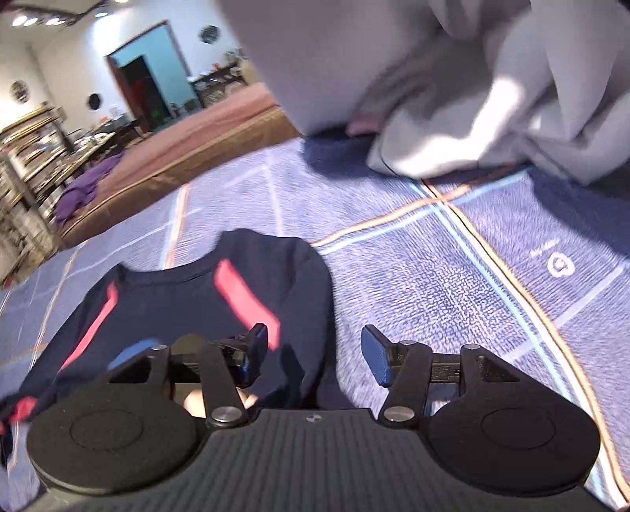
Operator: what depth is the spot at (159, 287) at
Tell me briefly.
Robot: 11.8 inches.
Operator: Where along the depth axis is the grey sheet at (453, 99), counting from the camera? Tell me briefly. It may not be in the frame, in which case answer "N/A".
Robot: Close to 10.5 inches.
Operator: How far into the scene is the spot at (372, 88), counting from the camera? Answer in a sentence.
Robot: The depth is 11.9 inches.
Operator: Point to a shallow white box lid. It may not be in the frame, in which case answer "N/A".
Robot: N/A
